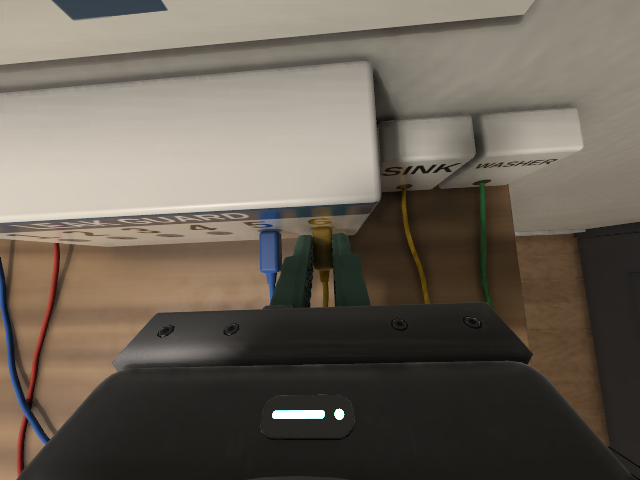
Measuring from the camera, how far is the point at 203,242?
0.228 metres

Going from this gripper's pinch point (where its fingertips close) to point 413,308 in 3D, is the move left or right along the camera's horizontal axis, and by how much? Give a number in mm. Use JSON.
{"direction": "right", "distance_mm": 27}

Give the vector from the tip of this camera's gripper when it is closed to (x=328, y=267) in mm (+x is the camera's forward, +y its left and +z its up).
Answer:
(-7, -4, -14)

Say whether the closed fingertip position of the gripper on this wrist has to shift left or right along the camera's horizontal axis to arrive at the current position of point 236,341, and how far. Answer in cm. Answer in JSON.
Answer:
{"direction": "left", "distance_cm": 2.6}

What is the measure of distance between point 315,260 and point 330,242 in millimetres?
16

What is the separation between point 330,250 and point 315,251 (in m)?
0.010

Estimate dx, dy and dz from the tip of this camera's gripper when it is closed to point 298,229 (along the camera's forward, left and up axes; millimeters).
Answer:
(4, 18, 12)

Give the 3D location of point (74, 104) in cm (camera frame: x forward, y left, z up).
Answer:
(11.4, 12.2, 6.7)

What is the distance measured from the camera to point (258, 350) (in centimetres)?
6.3

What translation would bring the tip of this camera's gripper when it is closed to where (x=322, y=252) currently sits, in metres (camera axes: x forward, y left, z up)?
(-0.006, 0.000, -0.004)

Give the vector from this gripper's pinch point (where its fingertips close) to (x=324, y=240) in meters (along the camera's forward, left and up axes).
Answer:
(-0.006, -0.001, 0.004)

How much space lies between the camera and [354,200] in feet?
0.334

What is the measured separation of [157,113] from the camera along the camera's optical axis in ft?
0.364

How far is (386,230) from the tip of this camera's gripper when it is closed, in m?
0.083

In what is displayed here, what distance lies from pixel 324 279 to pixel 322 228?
0.035m

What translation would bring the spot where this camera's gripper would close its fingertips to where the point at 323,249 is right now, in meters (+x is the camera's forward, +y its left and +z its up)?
(-0.006, 0.000, -0.002)

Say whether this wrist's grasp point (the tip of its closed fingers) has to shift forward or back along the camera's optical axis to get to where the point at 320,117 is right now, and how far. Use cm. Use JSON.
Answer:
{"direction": "back", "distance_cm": 5.8}

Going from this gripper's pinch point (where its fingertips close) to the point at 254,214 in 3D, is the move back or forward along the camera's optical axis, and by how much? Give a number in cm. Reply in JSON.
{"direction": "back", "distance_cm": 5.0}

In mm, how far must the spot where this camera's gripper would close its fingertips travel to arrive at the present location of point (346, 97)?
91

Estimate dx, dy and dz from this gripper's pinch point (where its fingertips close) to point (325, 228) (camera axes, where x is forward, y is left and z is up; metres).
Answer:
(-0.004, -0.002, 0.013)
